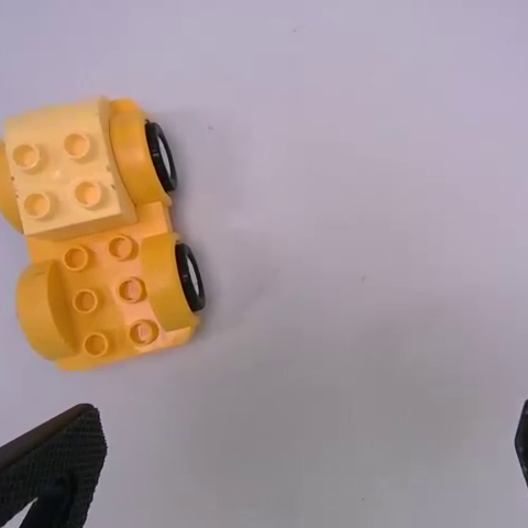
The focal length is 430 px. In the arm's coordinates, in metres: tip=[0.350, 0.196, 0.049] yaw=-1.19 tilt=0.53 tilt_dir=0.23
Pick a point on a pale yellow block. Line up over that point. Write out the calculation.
Pale yellow block: pixel (68, 186)
Spot straight below the gripper: (292, 367)
Error right in the picture ≈ -0.074 m
Error up in the picture ≈ 0.065 m
Picture right, in the arm's axes = (cos(yaw), sin(yaw)) = (cos(-1.19), sin(-1.19)) = (0.372, -0.928)
Picture up, in the arm's axes = (-sin(yaw), cos(yaw)) = (0.928, 0.372)
Move = error right * picture right + error up * picture up = -0.074 * (0.372, -0.928) + 0.065 * (0.928, 0.372) = (0.033, 0.093) m
Target = tip + move = (0.350, 0.196) + (0.033, 0.093) = (0.383, 0.289) m
Length of the move = sqrt(0.033^2 + 0.093^2) = 0.099 m
Already lined up (within 0.02 m)? 0.099 >= 0.02, so no
